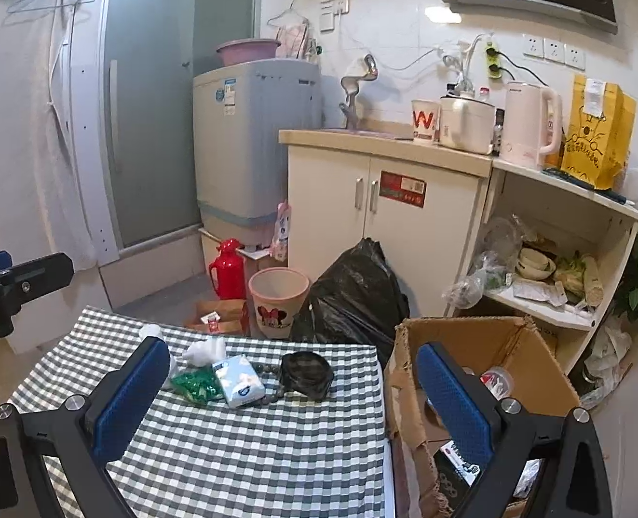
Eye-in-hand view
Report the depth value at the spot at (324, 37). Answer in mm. 1176
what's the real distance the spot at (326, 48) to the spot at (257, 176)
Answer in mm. 771
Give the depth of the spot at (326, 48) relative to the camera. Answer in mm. 1203
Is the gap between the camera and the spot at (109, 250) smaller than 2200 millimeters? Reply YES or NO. YES
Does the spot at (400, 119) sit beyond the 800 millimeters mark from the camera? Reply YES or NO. YES
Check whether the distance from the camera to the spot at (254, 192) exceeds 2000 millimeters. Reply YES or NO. NO
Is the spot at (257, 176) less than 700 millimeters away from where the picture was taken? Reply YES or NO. NO
